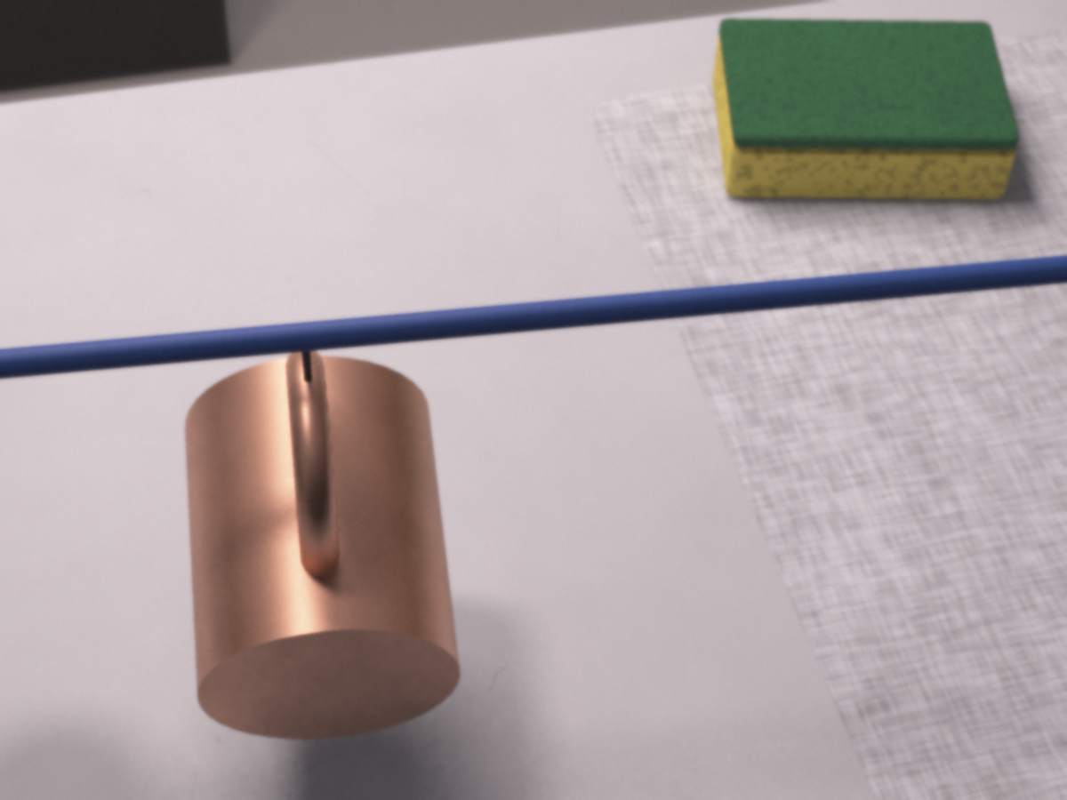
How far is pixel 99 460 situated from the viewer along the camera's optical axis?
2.263 ft

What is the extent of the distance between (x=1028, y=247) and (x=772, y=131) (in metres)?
0.105

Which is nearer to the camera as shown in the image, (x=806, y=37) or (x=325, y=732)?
(x=325, y=732)

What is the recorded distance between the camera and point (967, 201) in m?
0.784

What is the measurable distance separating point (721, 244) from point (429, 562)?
0.832ft

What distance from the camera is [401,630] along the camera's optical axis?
0.530 m

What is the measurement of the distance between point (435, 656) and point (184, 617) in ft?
0.443

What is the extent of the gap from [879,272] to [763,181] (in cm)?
25.4

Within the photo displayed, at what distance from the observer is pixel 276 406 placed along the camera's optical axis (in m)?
0.558

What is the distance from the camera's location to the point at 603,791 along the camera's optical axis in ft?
2.021

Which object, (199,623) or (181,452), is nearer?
(199,623)

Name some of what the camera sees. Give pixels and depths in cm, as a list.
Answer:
- mug (317, 572): 52.7 cm

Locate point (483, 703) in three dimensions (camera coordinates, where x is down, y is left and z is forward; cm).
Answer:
(9.2, 1.5, 63.4)

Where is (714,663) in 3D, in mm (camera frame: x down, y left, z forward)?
(81, -56, 646)

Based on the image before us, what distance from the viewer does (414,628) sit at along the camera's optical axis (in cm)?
53.4

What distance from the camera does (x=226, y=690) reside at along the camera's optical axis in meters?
0.546

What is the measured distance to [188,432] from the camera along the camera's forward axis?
578 millimetres

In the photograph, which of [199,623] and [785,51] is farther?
[785,51]
